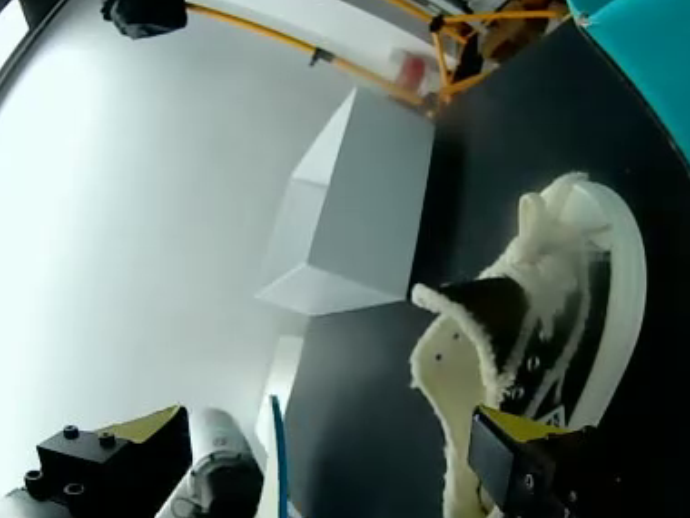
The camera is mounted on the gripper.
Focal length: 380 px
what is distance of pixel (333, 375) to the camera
0.626 m
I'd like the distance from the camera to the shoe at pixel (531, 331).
0.176 m
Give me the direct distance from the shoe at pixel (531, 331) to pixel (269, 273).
0.685 m
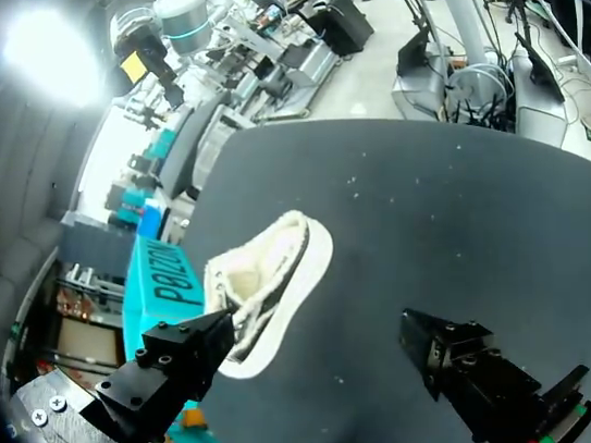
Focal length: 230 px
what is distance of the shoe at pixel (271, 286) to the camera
0.232 m
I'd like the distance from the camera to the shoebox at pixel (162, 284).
0.400 m
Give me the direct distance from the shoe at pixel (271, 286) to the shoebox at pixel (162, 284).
0.305 m
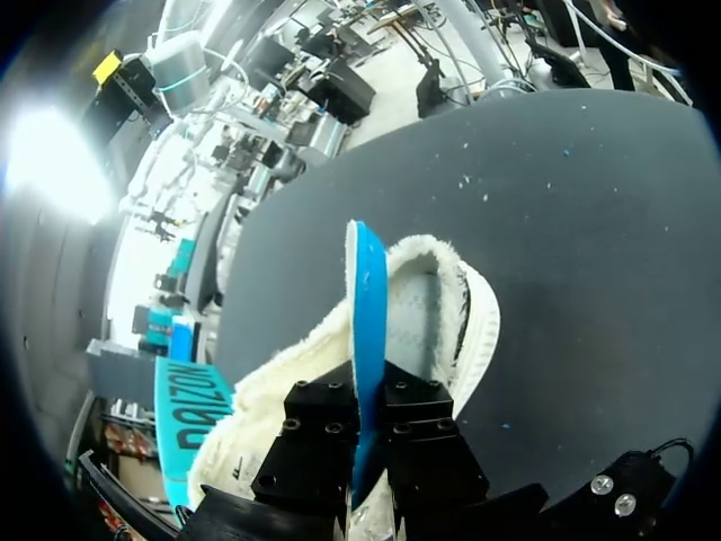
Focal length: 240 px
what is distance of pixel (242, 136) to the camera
2.534 m
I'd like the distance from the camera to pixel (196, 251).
1.555 m
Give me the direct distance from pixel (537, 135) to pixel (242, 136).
3.535 m
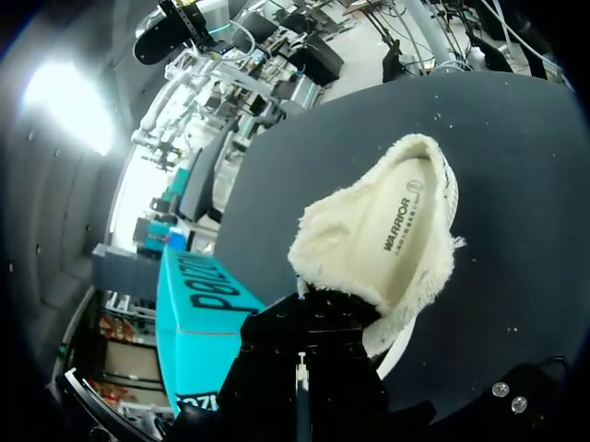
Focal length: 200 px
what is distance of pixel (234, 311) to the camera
0.239 m
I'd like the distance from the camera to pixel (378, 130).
0.232 m
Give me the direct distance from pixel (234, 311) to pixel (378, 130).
0.320 m
